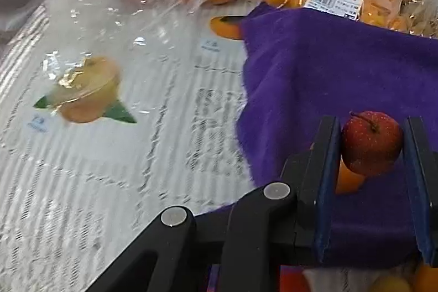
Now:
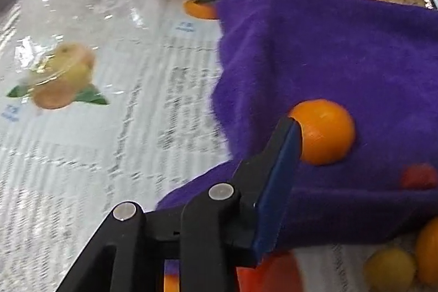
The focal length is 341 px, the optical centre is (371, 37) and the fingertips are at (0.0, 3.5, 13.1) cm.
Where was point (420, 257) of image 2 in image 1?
[416, 284]
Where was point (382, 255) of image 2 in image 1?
[385, 279]
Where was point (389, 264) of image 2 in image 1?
[390, 289]
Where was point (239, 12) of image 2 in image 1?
[265, 36]
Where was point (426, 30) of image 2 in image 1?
out of view
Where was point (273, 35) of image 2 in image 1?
[298, 62]
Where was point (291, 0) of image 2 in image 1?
[316, 27]
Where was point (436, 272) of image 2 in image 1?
out of view
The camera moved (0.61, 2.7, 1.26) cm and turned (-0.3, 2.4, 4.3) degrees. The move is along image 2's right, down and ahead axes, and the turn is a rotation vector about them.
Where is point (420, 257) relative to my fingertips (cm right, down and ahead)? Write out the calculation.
In image 1: (416, 284)
Lens distortion: too large to triangulate
Depth ≈ 14.5 cm
Right of the camera ≈ 2.4 cm
Down from the camera ≈ 11.1 cm
From the fingertips = (right, down, depth) - fingertips = (2.4, 11.1, 14.5) - (0.0, 3.5, 13.1) = (2.4, 7.6, 1.4) cm
Between the fingers? no
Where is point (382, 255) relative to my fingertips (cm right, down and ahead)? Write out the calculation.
In image 1: (385, 279)
Lens distortion: too large to triangulate
Depth ≈ 14.4 cm
Right of the camera ≈ 0.5 cm
Down from the camera ≈ 10.8 cm
From the fingertips = (right, down, depth) - fingertips = (0.5, 10.8, 14.4) - (0.0, 3.5, 13.1) = (0.5, 7.3, 1.3) cm
Between the fingers? no
